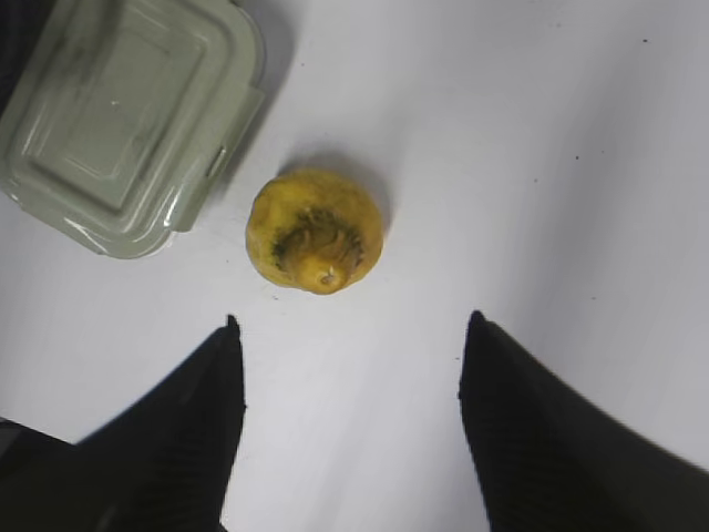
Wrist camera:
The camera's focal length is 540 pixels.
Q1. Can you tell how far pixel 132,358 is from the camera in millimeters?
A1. 359 mm.

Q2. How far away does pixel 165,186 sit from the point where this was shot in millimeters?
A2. 282 mm.

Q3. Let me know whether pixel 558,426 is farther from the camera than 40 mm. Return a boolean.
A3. True

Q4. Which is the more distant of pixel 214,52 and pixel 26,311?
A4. Pixel 26,311.

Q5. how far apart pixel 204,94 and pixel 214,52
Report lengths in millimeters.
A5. 21 mm.

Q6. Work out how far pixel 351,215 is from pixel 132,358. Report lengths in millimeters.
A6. 192 mm.

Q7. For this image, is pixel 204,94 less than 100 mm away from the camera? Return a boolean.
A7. False

